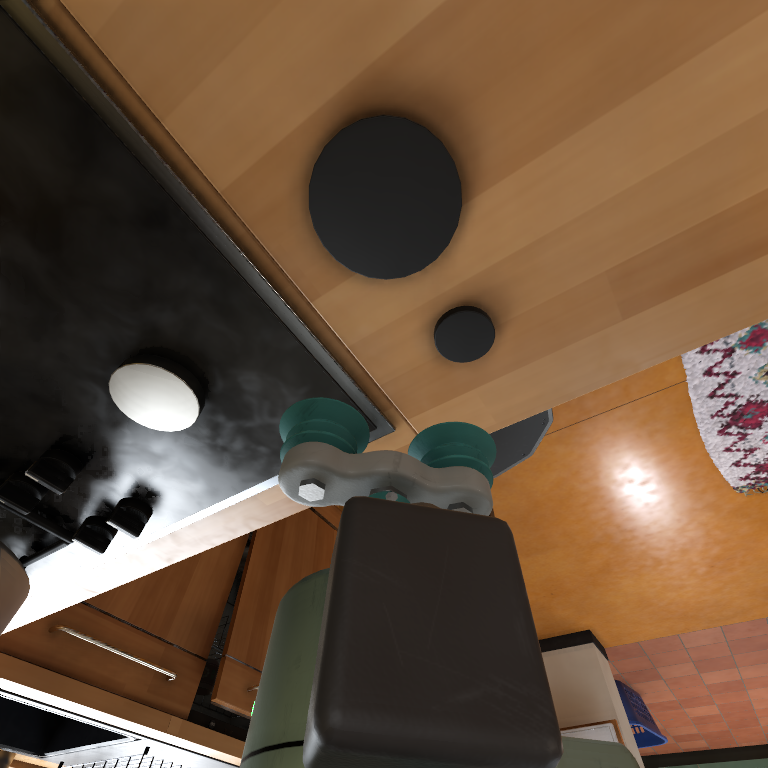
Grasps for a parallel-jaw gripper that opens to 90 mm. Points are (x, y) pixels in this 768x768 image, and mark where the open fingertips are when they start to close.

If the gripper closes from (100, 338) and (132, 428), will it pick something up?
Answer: No

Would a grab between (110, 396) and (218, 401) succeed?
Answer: Yes

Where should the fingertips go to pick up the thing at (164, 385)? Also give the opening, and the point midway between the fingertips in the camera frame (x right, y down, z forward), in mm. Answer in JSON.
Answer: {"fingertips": [[104, 358], [212, 421]], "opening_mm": 85, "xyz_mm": [-165, 6, 307]}

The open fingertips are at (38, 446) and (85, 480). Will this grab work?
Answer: Yes

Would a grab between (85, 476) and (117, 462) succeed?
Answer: No

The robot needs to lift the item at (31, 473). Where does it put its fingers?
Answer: [[24, 442], [94, 484]]

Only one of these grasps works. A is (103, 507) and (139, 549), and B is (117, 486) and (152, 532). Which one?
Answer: B

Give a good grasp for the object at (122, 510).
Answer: [[110, 493], [157, 527]]

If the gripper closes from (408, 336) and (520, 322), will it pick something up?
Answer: Yes

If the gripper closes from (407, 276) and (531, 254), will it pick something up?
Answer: No

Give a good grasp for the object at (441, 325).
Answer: [[418, 343], [509, 320]]

